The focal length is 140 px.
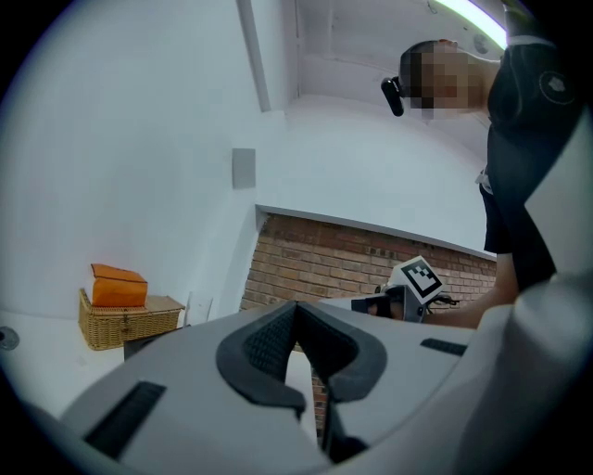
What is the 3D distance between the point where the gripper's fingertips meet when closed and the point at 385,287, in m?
0.142

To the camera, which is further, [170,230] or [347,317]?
[170,230]

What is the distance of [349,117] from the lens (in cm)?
106.3

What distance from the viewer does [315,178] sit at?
818 millimetres

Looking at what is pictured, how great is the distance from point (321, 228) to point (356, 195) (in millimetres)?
297

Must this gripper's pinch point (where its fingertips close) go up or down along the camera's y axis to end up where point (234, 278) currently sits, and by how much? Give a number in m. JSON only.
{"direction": "down", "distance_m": 0.167}

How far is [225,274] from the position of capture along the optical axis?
1.997 feet

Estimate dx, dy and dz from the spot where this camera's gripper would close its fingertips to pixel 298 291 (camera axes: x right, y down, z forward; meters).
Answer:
(0.002, 0.259, 0.650)

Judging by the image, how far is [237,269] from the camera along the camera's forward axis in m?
0.702

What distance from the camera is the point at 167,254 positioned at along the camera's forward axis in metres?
0.409

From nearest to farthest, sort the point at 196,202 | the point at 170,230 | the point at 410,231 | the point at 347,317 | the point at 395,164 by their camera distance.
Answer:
1. the point at 347,317
2. the point at 170,230
3. the point at 196,202
4. the point at 410,231
5. the point at 395,164

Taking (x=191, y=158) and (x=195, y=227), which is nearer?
(x=191, y=158)

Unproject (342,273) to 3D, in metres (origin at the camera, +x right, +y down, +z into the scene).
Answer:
(0.265, 0.214, 0.782)

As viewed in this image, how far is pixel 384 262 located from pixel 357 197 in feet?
1.432

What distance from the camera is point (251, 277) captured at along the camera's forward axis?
79.6 cm

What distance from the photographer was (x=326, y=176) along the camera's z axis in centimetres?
82.0

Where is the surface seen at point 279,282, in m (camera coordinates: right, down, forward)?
(-0.102, 0.265, 0.782)

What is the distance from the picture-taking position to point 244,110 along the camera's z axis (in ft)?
2.107

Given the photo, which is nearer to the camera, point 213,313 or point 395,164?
point 213,313

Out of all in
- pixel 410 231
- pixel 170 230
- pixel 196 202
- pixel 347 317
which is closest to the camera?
pixel 347 317

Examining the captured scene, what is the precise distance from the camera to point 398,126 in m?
1.039

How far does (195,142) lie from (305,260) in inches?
31.27

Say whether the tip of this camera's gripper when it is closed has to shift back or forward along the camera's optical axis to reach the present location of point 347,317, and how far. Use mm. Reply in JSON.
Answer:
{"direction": "back", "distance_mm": 31}

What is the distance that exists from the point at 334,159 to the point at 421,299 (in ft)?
3.145

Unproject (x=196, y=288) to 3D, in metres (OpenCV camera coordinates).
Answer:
(-0.488, 0.255, 0.574)

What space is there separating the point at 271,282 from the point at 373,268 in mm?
618

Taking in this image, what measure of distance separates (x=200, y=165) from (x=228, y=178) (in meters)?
0.211
